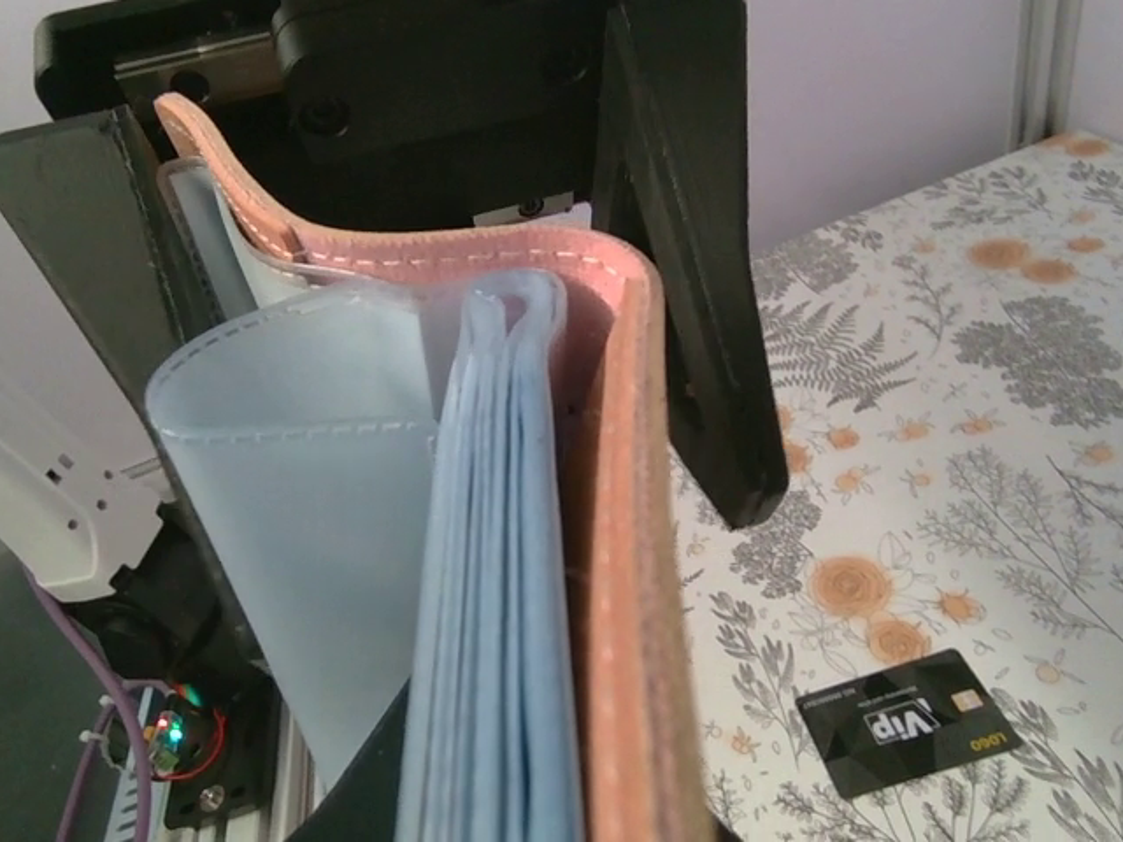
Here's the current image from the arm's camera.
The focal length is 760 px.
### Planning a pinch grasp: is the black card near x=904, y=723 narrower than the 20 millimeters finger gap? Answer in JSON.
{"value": false}

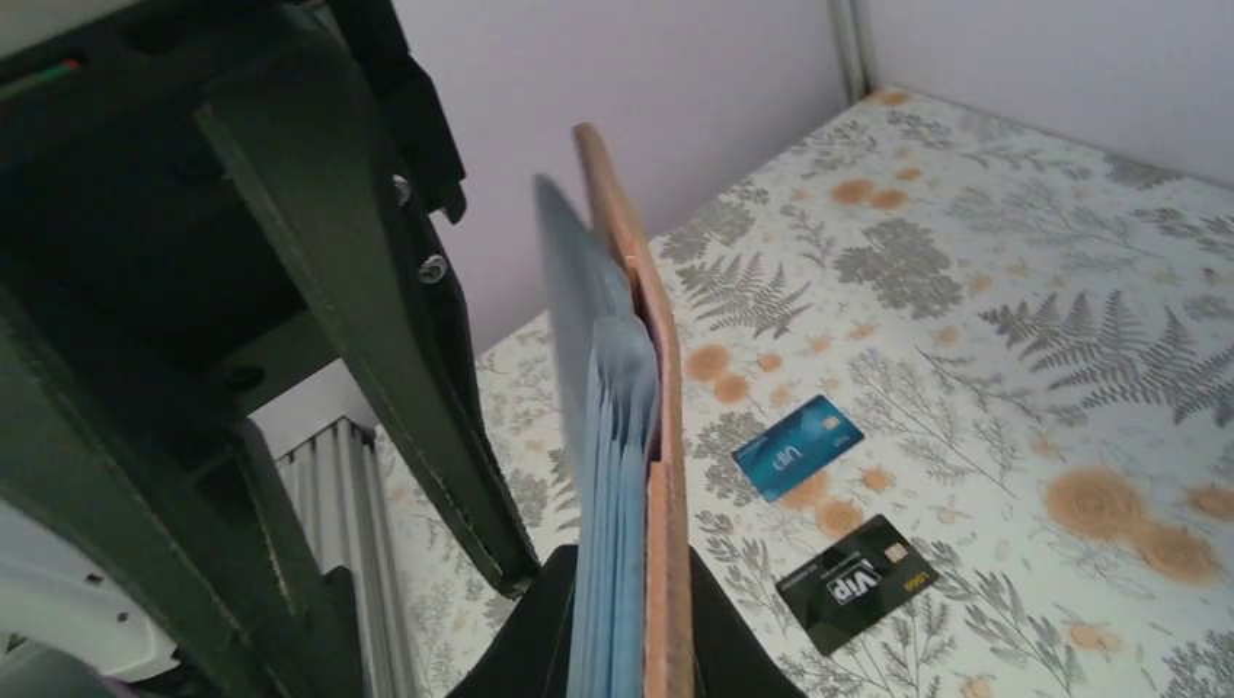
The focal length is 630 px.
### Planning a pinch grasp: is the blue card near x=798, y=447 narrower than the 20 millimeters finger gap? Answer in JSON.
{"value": false}

